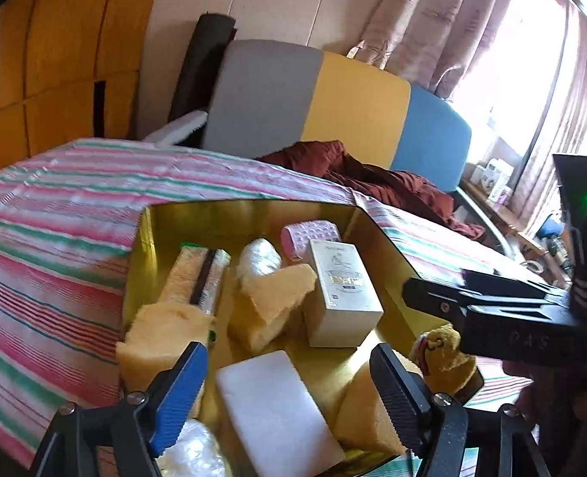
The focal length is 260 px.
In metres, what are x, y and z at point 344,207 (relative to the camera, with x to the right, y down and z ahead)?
(0.068, -0.043, 0.346)

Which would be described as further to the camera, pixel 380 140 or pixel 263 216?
pixel 380 140

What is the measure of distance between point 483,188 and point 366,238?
136.5cm

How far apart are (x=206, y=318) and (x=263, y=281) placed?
5.0 centimetres

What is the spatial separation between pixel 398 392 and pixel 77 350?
0.239 meters

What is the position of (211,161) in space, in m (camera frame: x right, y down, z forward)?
(-0.159, -0.156, 0.485)

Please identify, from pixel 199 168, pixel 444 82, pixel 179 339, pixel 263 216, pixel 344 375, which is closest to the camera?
pixel 179 339

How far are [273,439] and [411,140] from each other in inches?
43.89

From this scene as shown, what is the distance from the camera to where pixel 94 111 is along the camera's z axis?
75.4 cm

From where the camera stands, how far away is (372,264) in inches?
12.80

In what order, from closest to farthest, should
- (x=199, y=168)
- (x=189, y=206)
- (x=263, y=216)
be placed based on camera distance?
(x=189, y=206), (x=263, y=216), (x=199, y=168)

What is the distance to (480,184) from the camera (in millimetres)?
1228

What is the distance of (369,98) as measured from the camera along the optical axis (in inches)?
35.30

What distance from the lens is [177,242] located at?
284mm

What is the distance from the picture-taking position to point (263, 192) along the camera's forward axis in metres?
0.425

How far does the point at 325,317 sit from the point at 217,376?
0.305 feet

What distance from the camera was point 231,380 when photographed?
0.154 m

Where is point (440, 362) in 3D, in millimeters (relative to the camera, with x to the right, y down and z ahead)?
(118, 94, 166)

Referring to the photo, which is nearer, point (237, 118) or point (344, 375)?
point (344, 375)

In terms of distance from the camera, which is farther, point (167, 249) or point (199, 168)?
point (199, 168)

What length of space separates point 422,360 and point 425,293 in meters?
0.086

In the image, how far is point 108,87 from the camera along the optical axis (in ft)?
2.497

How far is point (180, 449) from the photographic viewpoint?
97 mm
